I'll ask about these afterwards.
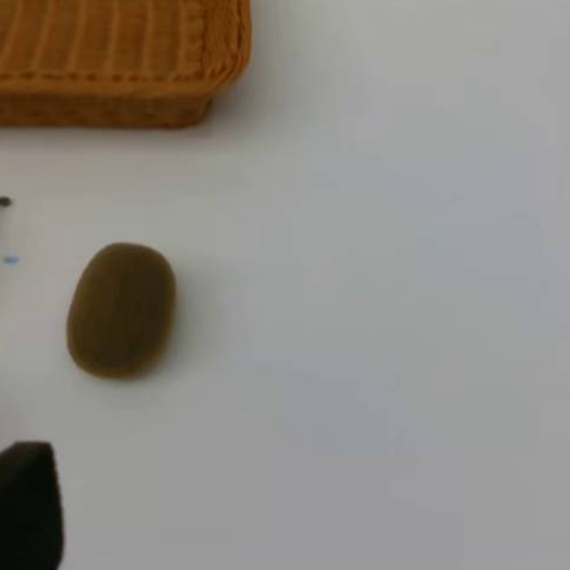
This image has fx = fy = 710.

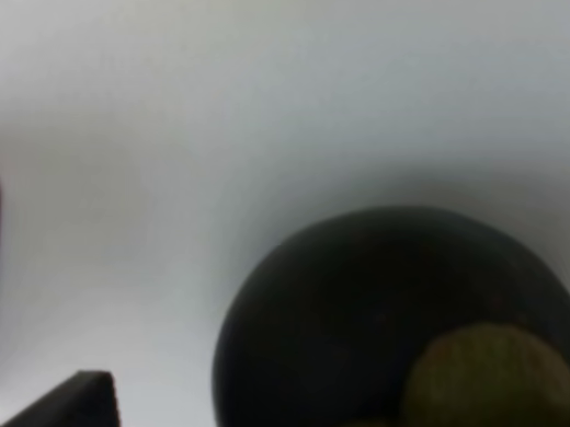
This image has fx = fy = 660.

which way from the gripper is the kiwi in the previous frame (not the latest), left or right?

left

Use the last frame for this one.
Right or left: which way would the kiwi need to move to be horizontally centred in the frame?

left

